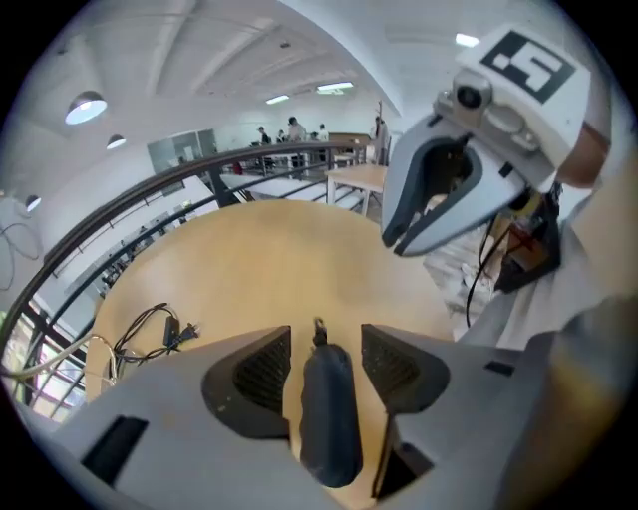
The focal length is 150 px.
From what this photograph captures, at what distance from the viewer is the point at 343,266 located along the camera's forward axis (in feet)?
1.169

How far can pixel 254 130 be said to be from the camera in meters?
4.354

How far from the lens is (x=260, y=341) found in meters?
0.069

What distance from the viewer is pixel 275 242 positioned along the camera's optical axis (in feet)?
1.393

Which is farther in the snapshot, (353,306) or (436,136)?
(353,306)

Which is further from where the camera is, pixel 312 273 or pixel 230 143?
pixel 230 143

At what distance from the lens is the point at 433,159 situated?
96 mm

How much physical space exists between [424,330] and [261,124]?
683.6 cm

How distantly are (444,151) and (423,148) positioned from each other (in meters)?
0.018

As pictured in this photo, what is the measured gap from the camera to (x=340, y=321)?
25.1 centimetres

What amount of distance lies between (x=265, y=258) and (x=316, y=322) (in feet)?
0.695

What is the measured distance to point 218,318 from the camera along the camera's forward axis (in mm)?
240

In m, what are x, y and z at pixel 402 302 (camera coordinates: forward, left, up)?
(0.279, -0.166, -0.098)

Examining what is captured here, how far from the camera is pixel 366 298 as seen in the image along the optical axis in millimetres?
288

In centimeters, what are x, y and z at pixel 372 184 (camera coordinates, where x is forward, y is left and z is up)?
(98.7, -36.5, 49.9)

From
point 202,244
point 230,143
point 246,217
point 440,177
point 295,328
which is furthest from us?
point 230,143

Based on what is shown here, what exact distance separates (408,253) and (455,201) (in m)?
0.048

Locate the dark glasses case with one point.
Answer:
(329, 419)
